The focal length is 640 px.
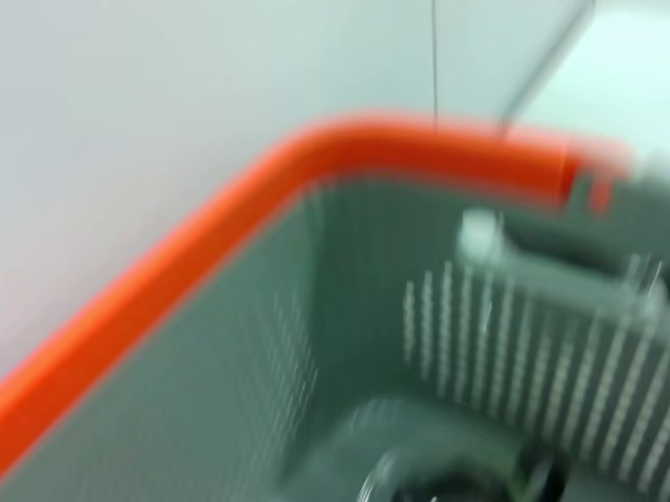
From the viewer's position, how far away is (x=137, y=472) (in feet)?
0.883

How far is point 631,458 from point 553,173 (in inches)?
6.40

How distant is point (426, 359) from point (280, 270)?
0.113 meters

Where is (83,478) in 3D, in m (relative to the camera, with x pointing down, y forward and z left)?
(0.085, 0.245, 0.093)

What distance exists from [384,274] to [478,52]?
0.827ft

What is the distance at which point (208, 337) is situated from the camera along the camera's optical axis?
274 mm

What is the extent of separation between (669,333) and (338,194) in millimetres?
153

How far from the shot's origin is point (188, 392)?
0.276 meters

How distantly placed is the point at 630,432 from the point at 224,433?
197 mm

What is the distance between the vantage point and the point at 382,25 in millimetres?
368

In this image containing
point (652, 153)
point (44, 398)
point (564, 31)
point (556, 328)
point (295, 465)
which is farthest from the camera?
point (564, 31)

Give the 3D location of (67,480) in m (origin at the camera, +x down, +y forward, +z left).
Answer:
(0.084, 0.239, 0.097)

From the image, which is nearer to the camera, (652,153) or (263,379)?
(263,379)

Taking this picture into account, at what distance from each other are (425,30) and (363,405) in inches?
9.51

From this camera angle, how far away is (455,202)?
0.930 ft

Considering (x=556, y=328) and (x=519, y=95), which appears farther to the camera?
(x=519, y=95)

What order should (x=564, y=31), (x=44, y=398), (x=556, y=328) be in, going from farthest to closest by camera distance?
(x=564, y=31) → (x=556, y=328) → (x=44, y=398)

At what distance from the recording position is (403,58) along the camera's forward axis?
39.9 centimetres

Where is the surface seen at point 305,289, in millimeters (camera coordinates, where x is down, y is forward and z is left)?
(17, 319, 12)

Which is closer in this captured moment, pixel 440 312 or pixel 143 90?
pixel 143 90

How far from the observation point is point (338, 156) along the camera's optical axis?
28.6 cm

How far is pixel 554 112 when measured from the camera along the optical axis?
599 millimetres

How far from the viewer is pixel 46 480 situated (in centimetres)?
23.1
